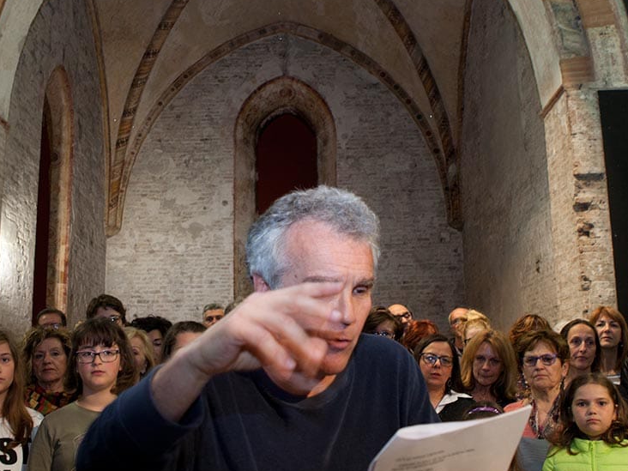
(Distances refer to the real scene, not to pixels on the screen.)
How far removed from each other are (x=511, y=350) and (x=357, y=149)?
11.4m

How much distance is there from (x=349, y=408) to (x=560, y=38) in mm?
7128

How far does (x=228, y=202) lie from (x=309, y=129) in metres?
2.20

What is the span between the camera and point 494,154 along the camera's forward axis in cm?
1207

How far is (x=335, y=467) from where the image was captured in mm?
1616

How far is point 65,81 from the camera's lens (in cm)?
1170

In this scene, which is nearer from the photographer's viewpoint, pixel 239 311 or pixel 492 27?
pixel 239 311

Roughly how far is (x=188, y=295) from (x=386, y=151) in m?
4.27

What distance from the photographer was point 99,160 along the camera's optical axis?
1431 cm

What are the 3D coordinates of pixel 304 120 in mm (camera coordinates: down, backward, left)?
(-2154, -16686, 188)

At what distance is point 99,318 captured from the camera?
3.74 metres

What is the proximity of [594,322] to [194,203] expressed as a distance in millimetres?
10857

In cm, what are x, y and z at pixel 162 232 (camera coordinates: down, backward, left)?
(-5, -1544, 262)

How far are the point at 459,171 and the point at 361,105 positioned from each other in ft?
7.46

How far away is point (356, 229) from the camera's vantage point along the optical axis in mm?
1620

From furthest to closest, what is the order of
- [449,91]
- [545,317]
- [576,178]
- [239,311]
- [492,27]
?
[449,91], [492,27], [545,317], [576,178], [239,311]

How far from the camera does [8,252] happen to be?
9902 millimetres

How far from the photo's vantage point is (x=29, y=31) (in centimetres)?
944

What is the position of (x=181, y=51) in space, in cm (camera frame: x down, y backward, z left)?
(-318, -1527, 229)

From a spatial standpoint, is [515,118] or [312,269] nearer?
[312,269]

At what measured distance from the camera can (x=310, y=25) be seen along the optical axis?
16.0 metres

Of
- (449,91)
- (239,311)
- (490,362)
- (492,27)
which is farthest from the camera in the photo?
(449,91)

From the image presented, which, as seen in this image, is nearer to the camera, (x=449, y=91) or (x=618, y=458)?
(x=618, y=458)
